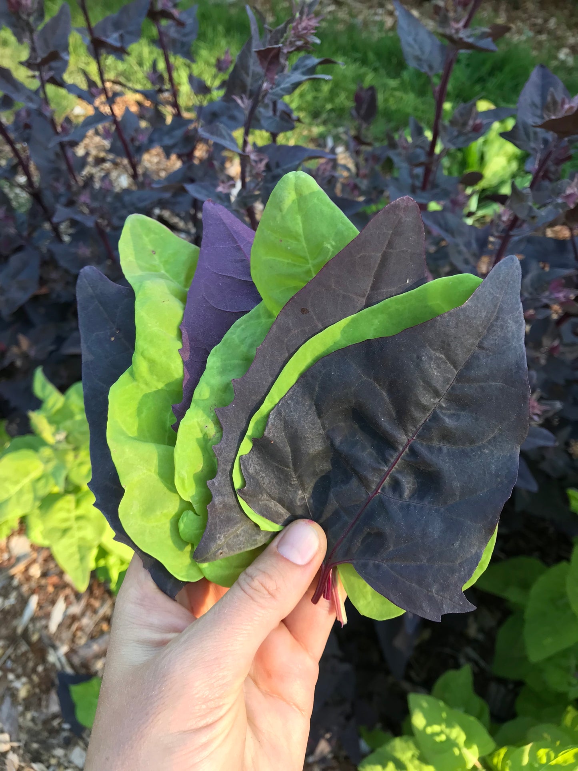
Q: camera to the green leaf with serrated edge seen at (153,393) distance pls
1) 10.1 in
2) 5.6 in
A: 1
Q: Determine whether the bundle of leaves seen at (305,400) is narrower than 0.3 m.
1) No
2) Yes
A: 2
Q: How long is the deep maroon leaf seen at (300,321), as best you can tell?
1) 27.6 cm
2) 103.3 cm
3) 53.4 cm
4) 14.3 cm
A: 4
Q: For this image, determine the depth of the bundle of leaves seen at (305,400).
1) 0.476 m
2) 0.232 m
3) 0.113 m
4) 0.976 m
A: 2
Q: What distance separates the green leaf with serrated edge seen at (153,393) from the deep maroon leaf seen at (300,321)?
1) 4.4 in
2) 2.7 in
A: 2
